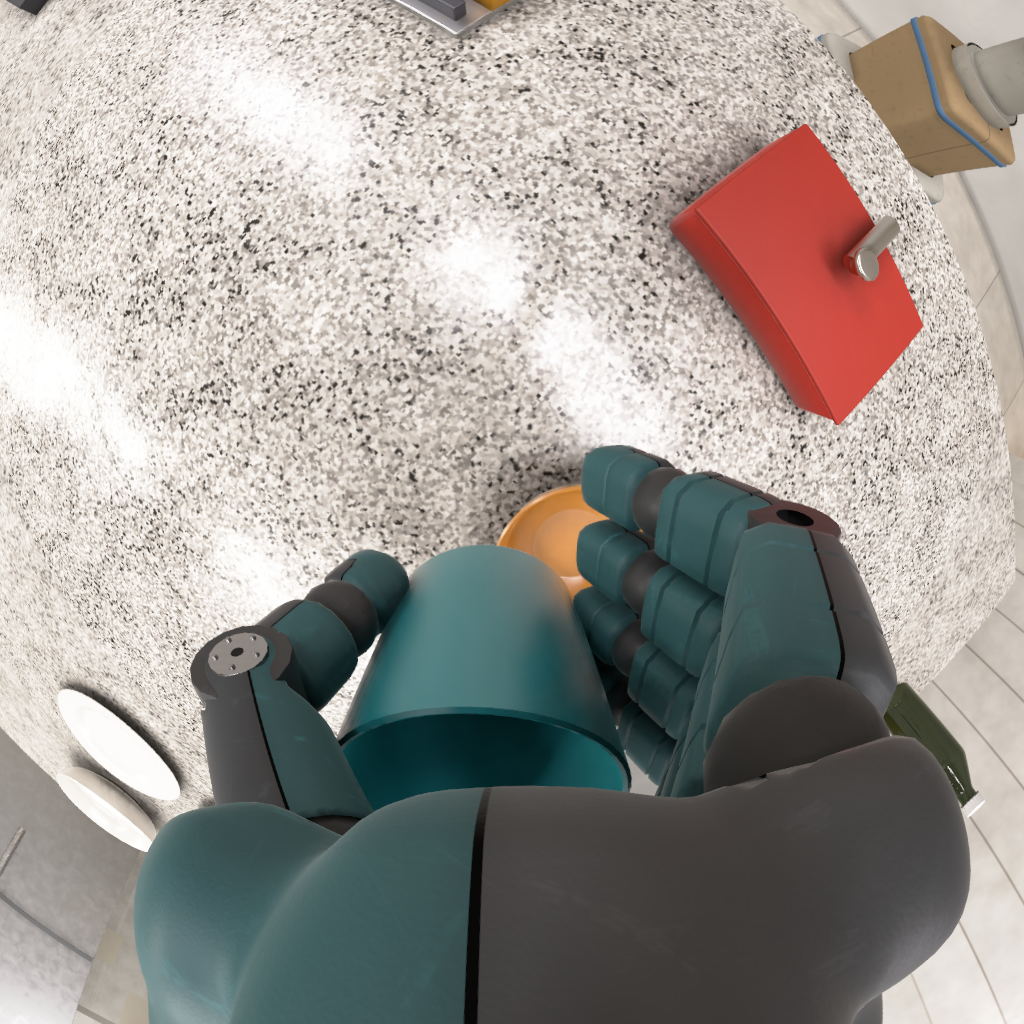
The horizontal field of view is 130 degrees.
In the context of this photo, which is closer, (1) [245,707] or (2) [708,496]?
(1) [245,707]

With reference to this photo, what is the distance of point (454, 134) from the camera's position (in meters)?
0.227

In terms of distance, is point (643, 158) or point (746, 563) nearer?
point (746, 563)

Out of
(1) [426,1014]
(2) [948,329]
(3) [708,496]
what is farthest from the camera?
(2) [948,329]

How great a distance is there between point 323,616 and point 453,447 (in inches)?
8.01

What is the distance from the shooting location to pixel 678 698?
4.79 inches

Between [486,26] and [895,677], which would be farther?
[486,26]

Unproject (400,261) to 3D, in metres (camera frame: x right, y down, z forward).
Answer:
(-0.074, -0.167, 0.262)

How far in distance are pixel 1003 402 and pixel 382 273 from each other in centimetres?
260.4

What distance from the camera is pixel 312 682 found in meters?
0.112

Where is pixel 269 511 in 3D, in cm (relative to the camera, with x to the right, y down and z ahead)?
(-19.5, 0.0, 32.6)

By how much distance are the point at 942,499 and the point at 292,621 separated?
0.602m

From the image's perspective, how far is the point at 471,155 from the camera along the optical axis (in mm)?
234

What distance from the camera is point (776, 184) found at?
196 mm

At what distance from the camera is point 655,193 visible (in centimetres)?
24.6

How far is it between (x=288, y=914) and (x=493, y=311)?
305 mm

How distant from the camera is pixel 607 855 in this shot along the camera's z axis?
0.078 feet

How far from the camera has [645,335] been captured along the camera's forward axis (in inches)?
11.28

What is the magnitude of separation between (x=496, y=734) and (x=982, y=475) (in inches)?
24.70

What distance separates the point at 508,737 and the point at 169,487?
34.7cm

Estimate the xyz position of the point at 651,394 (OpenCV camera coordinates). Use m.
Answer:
(0.099, -0.084, 0.303)

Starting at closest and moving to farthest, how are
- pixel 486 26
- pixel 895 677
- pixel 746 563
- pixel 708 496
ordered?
1. pixel 895 677
2. pixel 746 563
3. pixel 708 496
4. pixel 486 26

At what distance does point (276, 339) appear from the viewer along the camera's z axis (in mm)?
276
